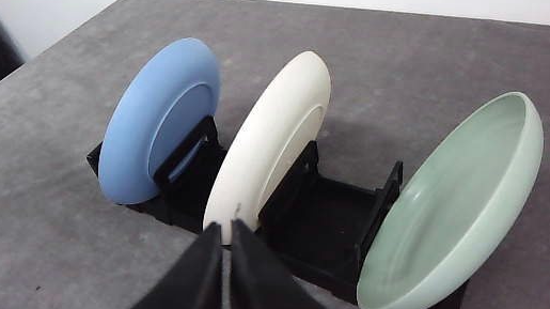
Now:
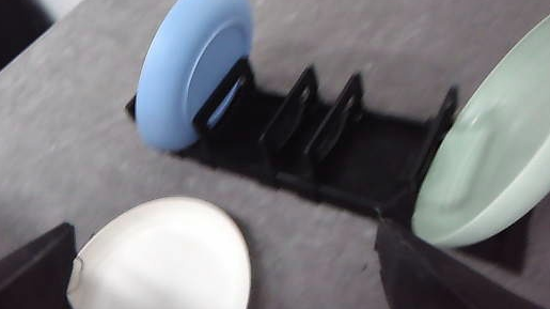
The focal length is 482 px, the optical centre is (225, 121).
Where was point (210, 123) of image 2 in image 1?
[170, 179]
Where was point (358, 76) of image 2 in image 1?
[315, 143]
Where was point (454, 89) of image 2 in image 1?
[401, 162]
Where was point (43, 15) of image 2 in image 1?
[12, 53]
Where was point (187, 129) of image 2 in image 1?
[147, 184]
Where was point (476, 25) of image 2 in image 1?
[425, 103]
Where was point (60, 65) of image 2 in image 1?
[24, 107]
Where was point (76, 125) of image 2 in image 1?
[34, 170]
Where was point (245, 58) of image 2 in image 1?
[209, 117]
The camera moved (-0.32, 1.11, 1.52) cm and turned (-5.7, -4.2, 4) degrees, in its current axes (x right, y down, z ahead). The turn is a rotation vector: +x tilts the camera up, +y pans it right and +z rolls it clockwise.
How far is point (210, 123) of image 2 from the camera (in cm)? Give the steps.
In image 1: (170, 179)
Lens distortion: small
Without the rotation = (170, 179) rotated by (5.7, 4.2, -4) degrees = (208, 133)
Shift in y = 133 - 123 = 10 px
Pixels from centre = 133 - 121 = 12 px
Depth = (focal length × move down - pixels from centre × move ahead) / shift = (482 × 1.11 - 12 × 1.52) / 10 = (535.02 - 18.24) / 10 = 516.78 / 10 = 51.7 cm
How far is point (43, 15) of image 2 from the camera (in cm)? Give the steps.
In image 1: (12, 53)
Lens distortion: small
Without the rotation = (12, 53) rotated by (5.7, 4.2, -4) degrees = (44, 20)
Shift in y = 20 - 15 = 5 px, too small to triangulate
Depth ≈ 180.5 cm
